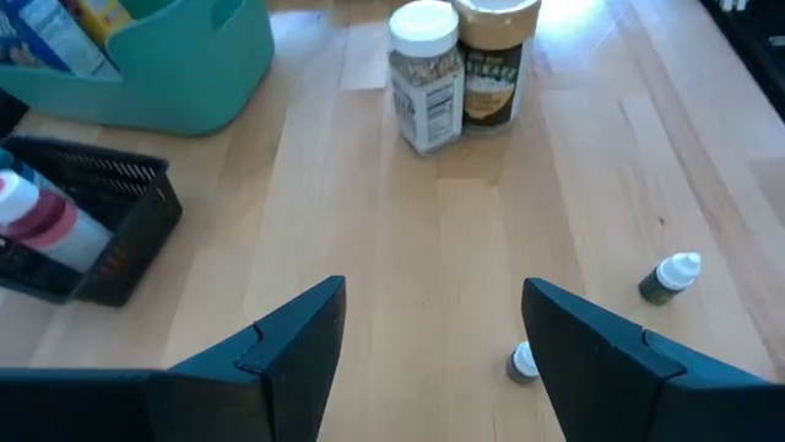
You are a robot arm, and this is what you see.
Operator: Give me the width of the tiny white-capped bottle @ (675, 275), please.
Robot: 0.8 inches.
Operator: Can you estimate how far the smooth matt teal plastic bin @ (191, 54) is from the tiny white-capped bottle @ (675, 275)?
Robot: 14.4 inches.
